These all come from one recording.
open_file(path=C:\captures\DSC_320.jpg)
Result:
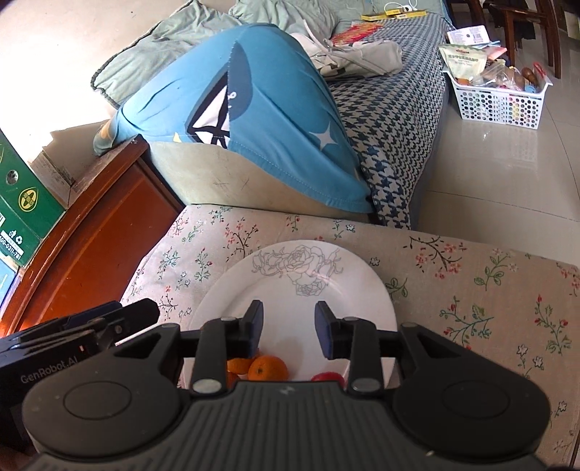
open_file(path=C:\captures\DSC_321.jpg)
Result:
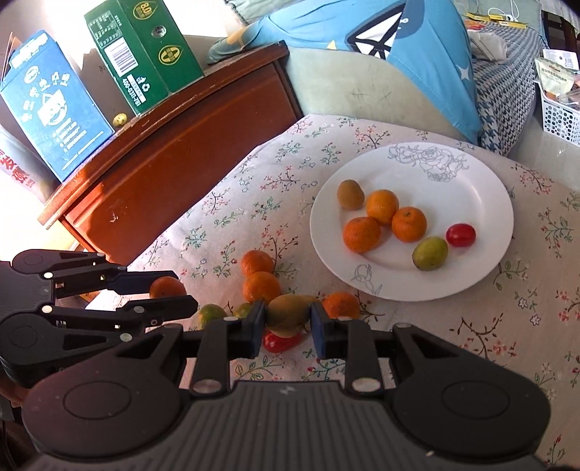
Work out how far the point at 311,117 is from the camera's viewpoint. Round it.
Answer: Its depth is about 45 centimeters.
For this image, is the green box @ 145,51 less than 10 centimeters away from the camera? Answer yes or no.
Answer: No.
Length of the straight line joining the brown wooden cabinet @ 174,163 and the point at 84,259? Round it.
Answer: Roughly 25 centimeters in a straight line.
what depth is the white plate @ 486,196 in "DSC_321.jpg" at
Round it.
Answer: That's 20 centimeters.
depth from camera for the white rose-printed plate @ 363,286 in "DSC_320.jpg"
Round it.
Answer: Approximately 21 centimeters.
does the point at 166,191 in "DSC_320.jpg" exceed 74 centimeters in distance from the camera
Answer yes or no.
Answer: No.
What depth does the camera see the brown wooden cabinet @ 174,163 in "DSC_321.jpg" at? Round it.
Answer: I'd say 38 centimeters.
